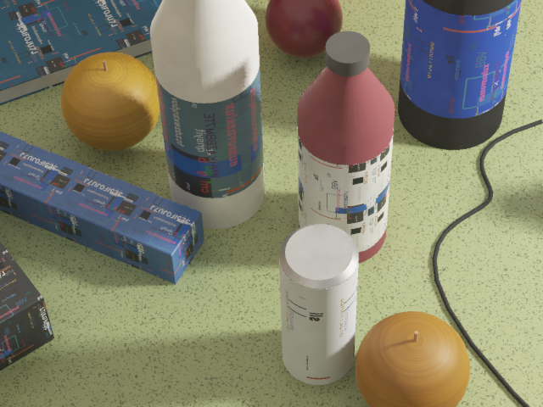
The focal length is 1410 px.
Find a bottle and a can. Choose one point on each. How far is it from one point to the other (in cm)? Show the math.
Bottle: at (346, 146), depth ≈ 97.9 cm
Can: at (318, 303), depth ≈ 93.9 cm
Offset across the image ≈ 10.8 cm
Depth offset = 97.9 − 93.9 = 4.0 cm
Total distance = √(offset across the image² + depth offset²) = √(10.8² + 4.0²) = 11.5 cm
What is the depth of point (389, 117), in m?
0.989
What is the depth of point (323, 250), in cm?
93.9
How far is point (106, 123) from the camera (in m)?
1.118
